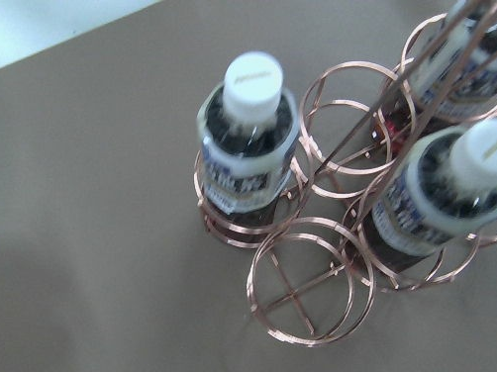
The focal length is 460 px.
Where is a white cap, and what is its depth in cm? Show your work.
Location: (253, 76)
Opposite edges: (249, 123), (256, 51)
Size in the image = √((256 − 249)² + (123 − 51)²) = 72 px
True size ≈ 3.7 cm
Depth = focal length × true size / size in the image = 460 × 3.7 / 72 = 23.6 cm
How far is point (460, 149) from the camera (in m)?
0.243
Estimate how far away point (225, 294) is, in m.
0.433
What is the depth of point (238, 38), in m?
0.478
